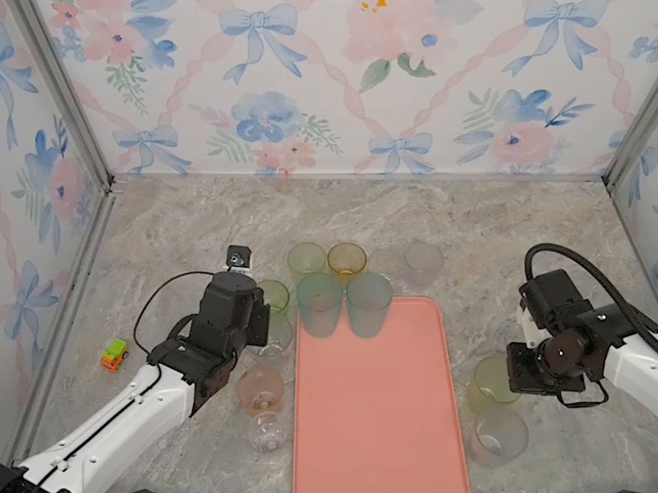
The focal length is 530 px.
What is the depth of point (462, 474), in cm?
82.3
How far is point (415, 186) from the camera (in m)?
1.25
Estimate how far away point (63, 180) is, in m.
1.11
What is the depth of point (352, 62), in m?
1.06
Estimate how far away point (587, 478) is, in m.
0.83
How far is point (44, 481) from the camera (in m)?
0.43
